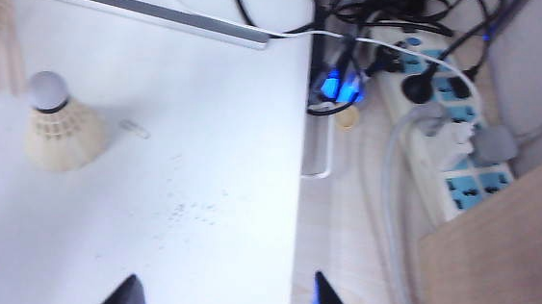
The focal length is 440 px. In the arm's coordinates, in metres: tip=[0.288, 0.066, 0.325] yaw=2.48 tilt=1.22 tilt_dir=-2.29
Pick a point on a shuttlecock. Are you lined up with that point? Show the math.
Shuttlecock: at (66, 136)
Where the gripper would land if lowered straight down: below the image
Error right in the image ≈ -0.119 m
Error up in the image ≈ 0.157 m
Image right, in the arm's axes = (cos(yaw), sin(yaw)) = (cos(2.48), sin(2.48)) = (-0.789, 0.614)
Image up, in the arm's axes = (-sin(yaw), cos(yaw)) = (-0.614, -0.789)
Move = error right × image right + error up × image up = -0.119 × (-0.789, 0.614) + 0.157 × (-0.614, -0.789) = (-0.003, -0.197) m
Goal = tip + move = (0.288, 0.066) + (-0.003, -0.197) = (0.285, -0.131) m
Length of the move = √((-0.003)² + (-0.197)²) = 0.197 m
Lined up (within 0.02 m)? 0.197 ≥ 0.02, so no
